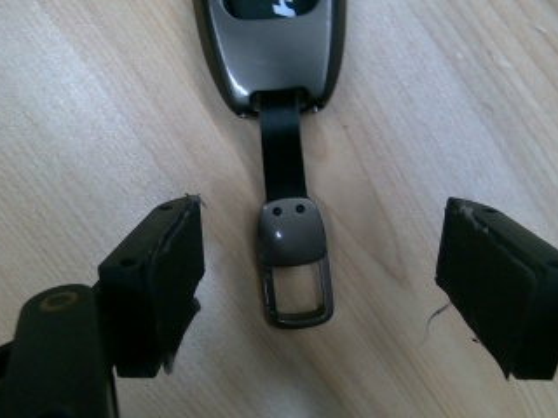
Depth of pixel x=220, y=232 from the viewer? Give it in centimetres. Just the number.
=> 12.7
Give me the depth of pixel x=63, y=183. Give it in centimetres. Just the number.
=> 12.3
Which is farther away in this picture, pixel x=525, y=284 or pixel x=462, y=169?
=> pixel x=462, y=169
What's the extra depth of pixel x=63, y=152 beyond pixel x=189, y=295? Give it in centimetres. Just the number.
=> 3.4
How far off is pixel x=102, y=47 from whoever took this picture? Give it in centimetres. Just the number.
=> 11.7
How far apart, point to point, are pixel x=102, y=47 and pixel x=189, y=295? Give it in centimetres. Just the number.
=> 8.3
